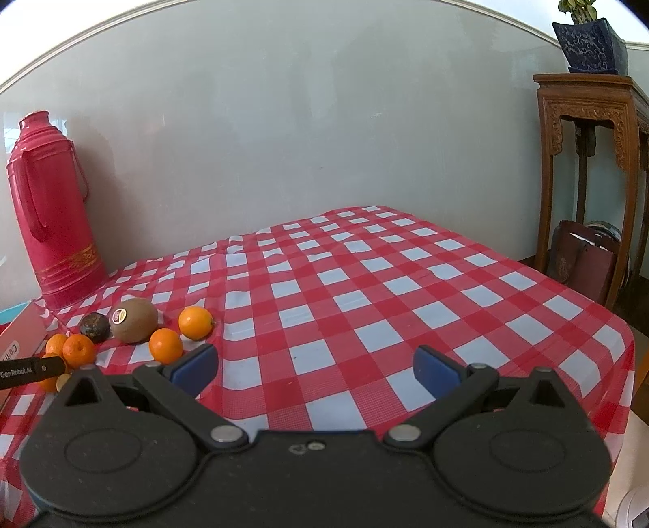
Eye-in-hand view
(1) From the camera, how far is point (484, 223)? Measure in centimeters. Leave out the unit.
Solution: 73
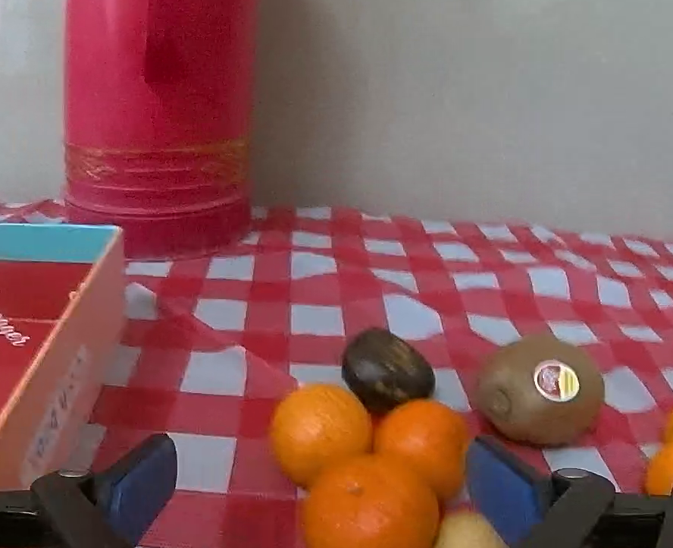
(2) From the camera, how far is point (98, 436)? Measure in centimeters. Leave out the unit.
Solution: 21
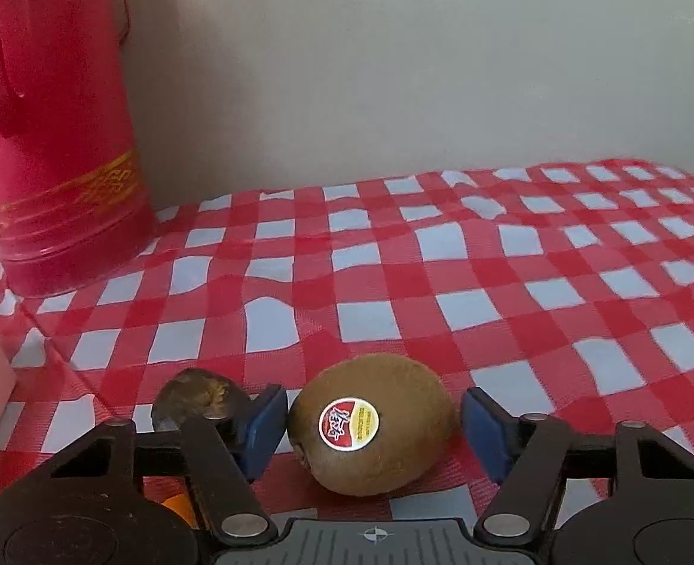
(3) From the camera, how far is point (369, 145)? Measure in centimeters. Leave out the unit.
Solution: 41
